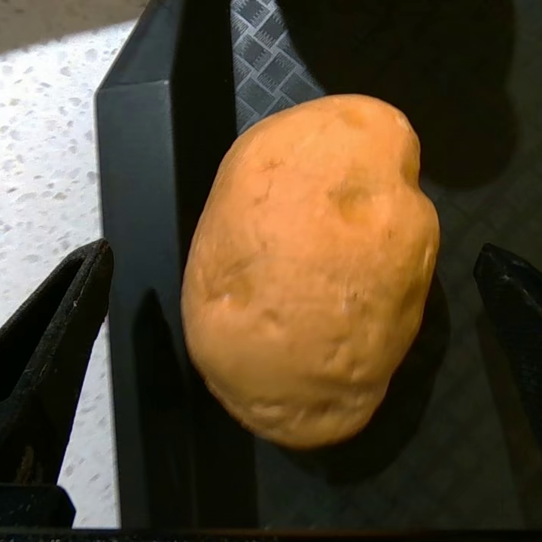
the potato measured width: 5.9 cm.
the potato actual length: 8.9 cm.
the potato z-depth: 10.9 cm.
